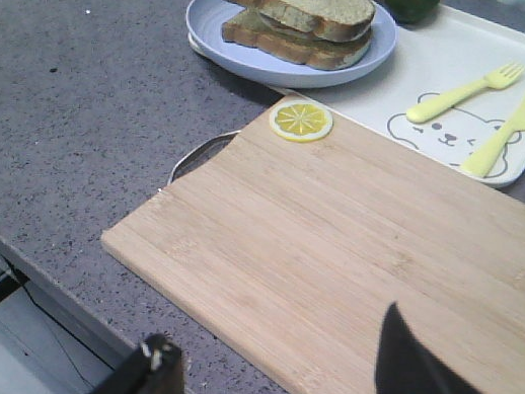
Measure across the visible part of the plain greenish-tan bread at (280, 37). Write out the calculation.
Real size ≈ 15.2 cm
Endpoints: (222, 27), (364, 53)
Apparent size = √((364 − 222)² + (53 − 27)²) = 144 px
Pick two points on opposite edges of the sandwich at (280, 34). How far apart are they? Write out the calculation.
Real size ≈ 15.8 cm
Endpoints: (222, 34), (371, 34)
Apparent size = 371 − 222 = 149 px
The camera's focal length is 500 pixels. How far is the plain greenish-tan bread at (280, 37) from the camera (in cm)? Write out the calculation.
Distance from the camera = focal length × real size / apparent size = 500 × 15.2 / 144 = 52.8 cm
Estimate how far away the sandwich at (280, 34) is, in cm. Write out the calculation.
Distance from the camera = focal length × real size / apparent size = 500 × 15.8 / 149 = 53.0 cm
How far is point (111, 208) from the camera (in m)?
0.403
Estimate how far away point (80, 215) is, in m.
0.397
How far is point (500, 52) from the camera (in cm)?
57.1
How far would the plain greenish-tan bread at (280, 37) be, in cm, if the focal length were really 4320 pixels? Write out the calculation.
Distance from the camera = focal length × real size / apparent size = 4320 × 15.2 / 144 = 456.0 cm
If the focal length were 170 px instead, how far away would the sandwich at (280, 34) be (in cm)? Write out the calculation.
Distance from the camera = focal length × real size / apparent size = 170 × 15.8 / 149 = 18.0 cm
